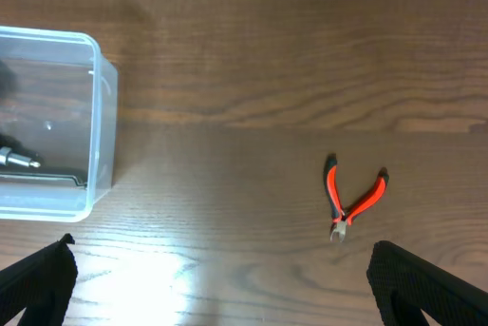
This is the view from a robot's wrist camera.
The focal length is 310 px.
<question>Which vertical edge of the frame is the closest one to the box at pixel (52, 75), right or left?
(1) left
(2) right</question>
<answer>1</answer>
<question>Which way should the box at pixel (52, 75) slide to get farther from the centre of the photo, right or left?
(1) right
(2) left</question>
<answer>2</answer>
